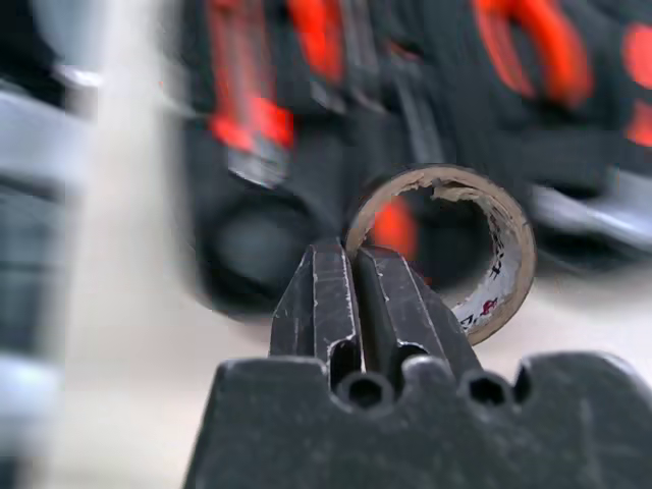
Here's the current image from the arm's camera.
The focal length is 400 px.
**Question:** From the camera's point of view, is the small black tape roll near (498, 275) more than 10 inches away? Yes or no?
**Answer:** No.

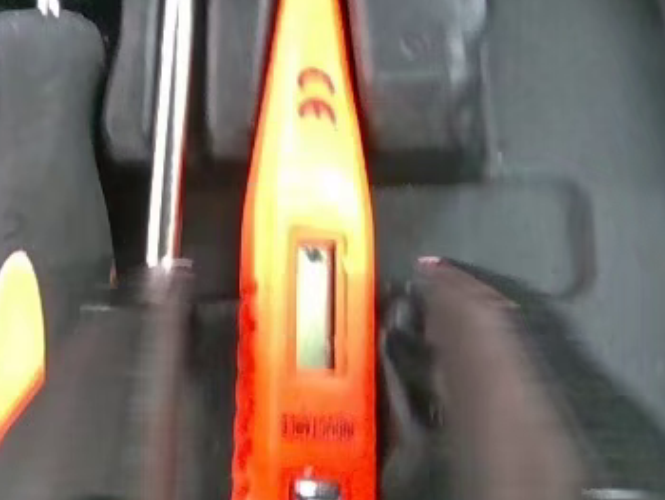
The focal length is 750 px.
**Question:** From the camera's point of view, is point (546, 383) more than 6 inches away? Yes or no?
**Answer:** No.

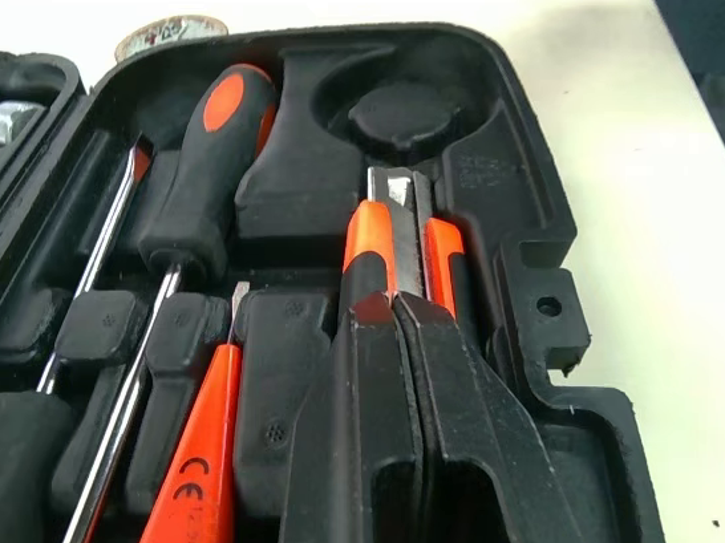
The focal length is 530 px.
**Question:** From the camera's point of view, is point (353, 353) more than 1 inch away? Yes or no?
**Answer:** Yes.

